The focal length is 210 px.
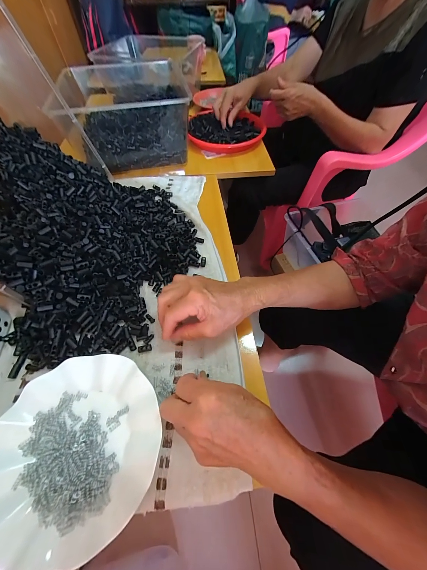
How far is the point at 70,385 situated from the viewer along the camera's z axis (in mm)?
278

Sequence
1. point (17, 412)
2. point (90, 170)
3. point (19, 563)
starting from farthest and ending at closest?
1. point (90, 170)
2. point (17, 412)
3. point (19, 563)

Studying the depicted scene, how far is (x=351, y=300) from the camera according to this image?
0.34 meters

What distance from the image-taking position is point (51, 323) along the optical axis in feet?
0.97

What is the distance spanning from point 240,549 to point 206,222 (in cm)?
91.3

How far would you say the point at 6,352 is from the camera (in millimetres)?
301

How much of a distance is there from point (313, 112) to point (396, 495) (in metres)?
0.79

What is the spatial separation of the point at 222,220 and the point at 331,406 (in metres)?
0.69

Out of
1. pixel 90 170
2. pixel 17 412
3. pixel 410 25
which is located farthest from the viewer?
pixel 410 25

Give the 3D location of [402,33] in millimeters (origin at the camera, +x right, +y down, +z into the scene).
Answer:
(439, -584, 499)

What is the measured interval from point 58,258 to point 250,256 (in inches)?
29.98

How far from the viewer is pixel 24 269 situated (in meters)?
0.30

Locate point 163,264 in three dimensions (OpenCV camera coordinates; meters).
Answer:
(-0.086, -0.036, 0.367)

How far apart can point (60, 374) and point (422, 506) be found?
41.7 cm

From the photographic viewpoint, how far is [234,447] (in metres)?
0.20

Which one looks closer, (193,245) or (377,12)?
(193,245)

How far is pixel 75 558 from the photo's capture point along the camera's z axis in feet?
0.63

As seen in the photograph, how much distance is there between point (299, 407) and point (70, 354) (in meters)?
0.68

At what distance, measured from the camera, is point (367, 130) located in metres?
0.61

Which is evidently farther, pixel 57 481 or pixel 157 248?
pixel 157 248

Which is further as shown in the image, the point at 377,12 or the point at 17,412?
the point at 377,12

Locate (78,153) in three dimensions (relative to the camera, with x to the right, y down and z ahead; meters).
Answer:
(-0.315, -0.306, 0.501)

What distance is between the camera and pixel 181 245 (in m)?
0.40
